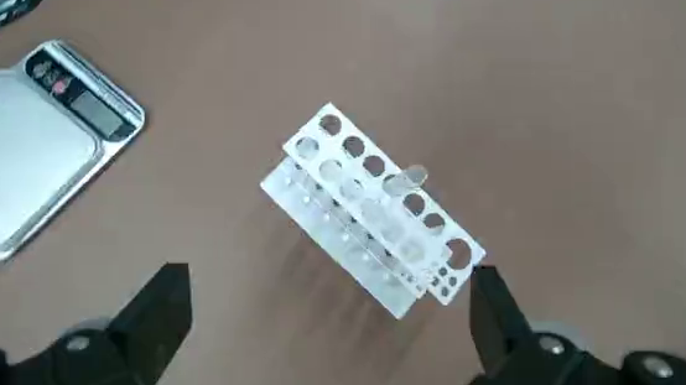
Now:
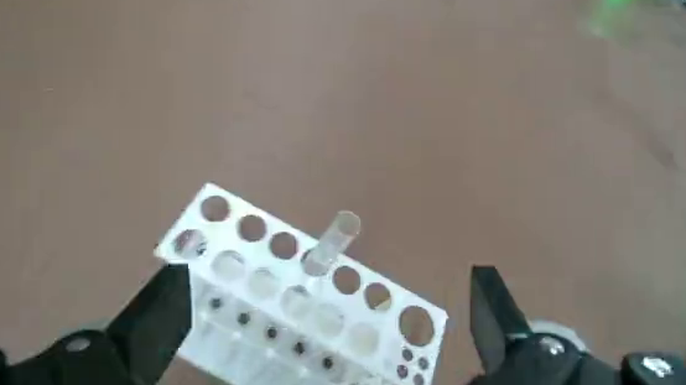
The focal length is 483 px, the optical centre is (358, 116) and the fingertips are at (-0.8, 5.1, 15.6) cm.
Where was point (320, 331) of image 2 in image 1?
[383, 234]
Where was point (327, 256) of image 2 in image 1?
[404, 184]
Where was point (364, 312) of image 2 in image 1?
[420, 231]
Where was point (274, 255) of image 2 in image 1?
[365, 171]
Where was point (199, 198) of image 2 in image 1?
[321, 114]
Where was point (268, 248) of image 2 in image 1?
[362, 164]
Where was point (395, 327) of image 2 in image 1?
[440, 249]
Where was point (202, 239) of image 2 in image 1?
[316, 146]
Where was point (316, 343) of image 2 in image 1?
[378, 240]
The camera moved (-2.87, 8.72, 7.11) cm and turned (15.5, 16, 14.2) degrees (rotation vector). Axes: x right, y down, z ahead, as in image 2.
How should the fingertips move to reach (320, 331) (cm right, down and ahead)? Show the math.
Match in image 1: (383, 234)
Lens distortion: small
With the camera's turn undone = (383, 234) rotated by (-15.5, -16, -14.2) degrees = (292, 396)
Parallax in y = 396 - 331 = 65 px
Pixels from centre = 396 - 116 = 280 px
Depth = (focal length * move down - pixels from centre * move ahead) / parallax = (483 * 8.72 - 280 * 7.11) / 65 = (4211.76 - 1990.8) / 65 = 2220.96 / 65 = 34.2 cm
Right of the camera = (x - centre x) * depth / focal length = (320 - 358) * 34.2 / 483 = -2.7 cm
Down from the camera = (y - centre y) * depth / focal length = (331 - 116) * 34.2 / 483 = 15.2 cm
Offset = (right, down, depth) - fingertips = (-2.7, 15.2, 34.2) - (-0.8, 5.1, 15.6) = (-1.9, 10.1, 18.6) cm
Would closing now pinch that exact spot? no
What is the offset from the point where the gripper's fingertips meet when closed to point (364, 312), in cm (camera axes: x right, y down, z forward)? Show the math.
Match in image 1: (420, 231)
Lens distortion: small
With the camera's turn undone = (420, 231) rotated by (-15.5, -16, -14.2) degrees = (331, 377)
Parallax in y = 377 - 312 = 65 px
Pixels from centre = 377 - 116 = 261 px
Depth = (focal length * move down - pixels from centre * move ahead) / parallax = (483 * 8.72 - 261 * 7.11) / 65 = (4211.76 - 1855.71) / 65 = 2356.05 / 65 = 36.2 cm
Right of the camera = (x - centre x) * depth / focal length = (364 - 358) * 36.2 / 483 = 0.4 cm
Down from the camera = (y - centre y) * depth / focal length = (312 - 116) * 36.2 / 483 = 14.7 cm
Offset = (right, down, depth) - fingertips = (0.4, 14.7, 36.2) - (-0.8, 5.1, 15.6) = (1.2, 9.6, 20.6) cm
Would closing now pinch that exact spot? no
